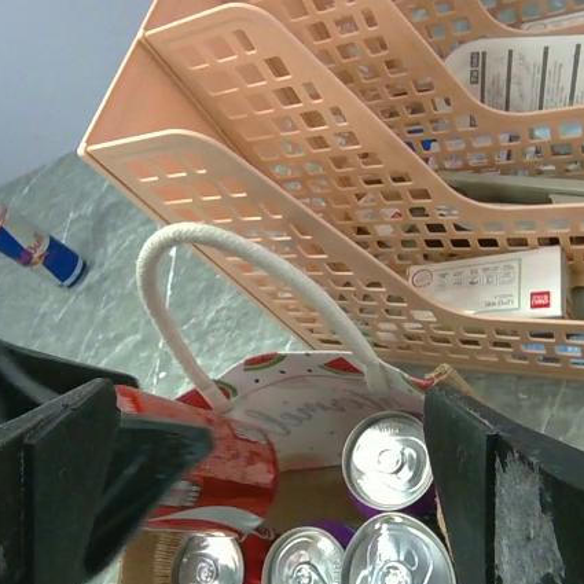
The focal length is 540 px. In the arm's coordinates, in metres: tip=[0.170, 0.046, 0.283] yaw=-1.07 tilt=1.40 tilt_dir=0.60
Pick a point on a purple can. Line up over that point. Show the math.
Purple can: pixel (302, 562)
Going straight down, the gripper lands at: (487, 521)
Offset right in the image ≈ -0.078 m
Offset up in the image ≈ -0.032 m
Image right, in the arm's axes = (cos(yaw), sin(yaw)) = (cos(-1.07), sin(-1.07)) = (0.480, -0.877)
Image up, in the arm's axes = (-sin(yaw), cos(yaw)) = (0.877, 0.480)
Move = offset right * image right + offset up * image up = -0.078 * (0.480, -0.877) + (-0.032) * (0.877, 0.480) = (-0.066, 0.053) m
New position = tip + move = (0.170, 0.046) + (-0.066, 0.053) = (0.104, 0.099) m
Distance to move = sqrt((-0.066)^2 + 0.053^2) = 0.085 m
Lined up before moving (within 0.02 m)? 0.085 >= 0.02, so no
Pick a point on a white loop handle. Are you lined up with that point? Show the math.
White loop handle: pixel (168, 237)
Going straight down, the gripper lands at: (487, 521)
Offset right in the image ≈ -0.077 m
Offset up in the image ≈ 0.098 m
Image right, in the arm's axes = (cos(yaw), sin(yaw)) = (cos(-1.07), sin(-1.07)) = (0.480, -0.877)
Image up, in the arm's axes = (-sin(yaw), cos(yaw)) = (0.877, 0.480)
Move = offset right * image right + offset up * image up = -0.077 * (0.480, -0.877) + 0.098 * (0.877, 0.480) = (0.049, 0.115) m
New position = tip + move = (0.170, 0.046) + (0.049, 0.115) = (0.219, 0.161) m
Distance to move = sqrt(0.049^2 + 0.115^2) = 0.125 m
Lined up (within 0.02 m)? 0.125 >= 0.02, so no
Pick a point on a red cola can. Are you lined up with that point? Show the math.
Red cola can: pixel (217, 566)
Going straight down, the gripper lands at: (487, 521)
Offset right in the image ≈ -0.135 m
Offset up in the image ≈ -0.031 m
Image right, in the arm's axes = (cos(yaw), sin(yaw)) = (cos(-1.07), sin(-1.07)) = (0.480, -0.877)
Image up, in the arm's axes = (-sin(yaw), cos(yaw)) = (0.877, 0.480)
Move = offset right * image right + offset up * image up = -0.135 * (0.480, -0.877) + (-0.031) * (0.877, 0.480) = (-0.092, 0.104) m
New position = tip + move = (0.170, 0.046) + (-0.092, 0.104) = (0.078, 0.150) m
Distance to move = sqrt((-0.092)^2 + 0.104^2) = 0.139 m
Lined up (within 0.02 m)? 0.139 >= 0.02, so no
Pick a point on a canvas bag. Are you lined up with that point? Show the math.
Canvas bag: pixel (309, 399)
Going straight down, the gripper lands at: (487, 521)
Offset right in the image ≈ -0.086 m
Offset up in the image ≈ 0.072 m
Image right, in the arm's axes = (cos(yaw), sin(yaw)) = (cos(-1.07), sin(-1.07)) = (0.480, -0.877)
Image up, in the arm's axes = (-sin(yaw), cos(yaw)) = (0.877, 0.480)
Move = offset right * image right + offset up * image up = -0.086 * (0.480, -0.877) + 0.072 * (0.877, 0.480) = (0.022, 0.110) m
New position = tip + move = (0.170, 0.046) + (0.022, 0.110) = (0.192, 0.156) m
Distance to move = sqrt(0.022^2 + 0.110^2) = 0.112 m
Lined up (within 0.02 m)? 0.112 >= 0.02, so no
